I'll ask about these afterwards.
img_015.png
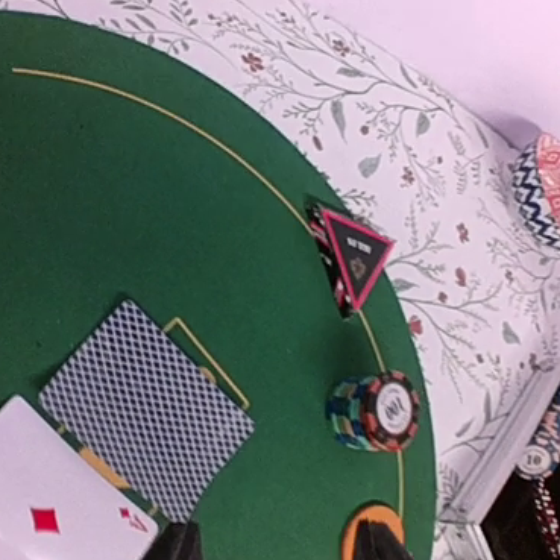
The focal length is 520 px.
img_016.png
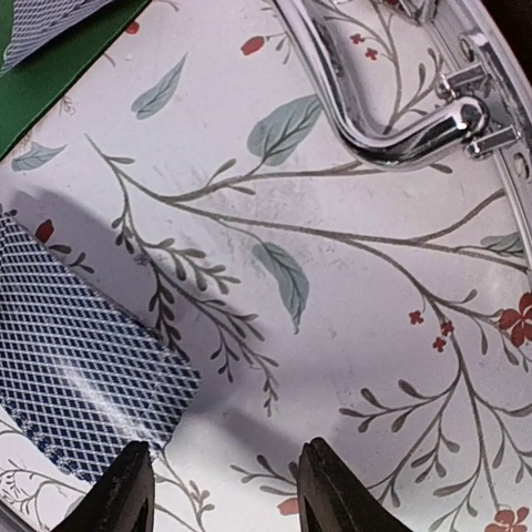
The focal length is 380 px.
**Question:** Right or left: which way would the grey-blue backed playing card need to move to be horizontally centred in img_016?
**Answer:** Right

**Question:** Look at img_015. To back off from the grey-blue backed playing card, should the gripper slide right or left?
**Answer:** Right

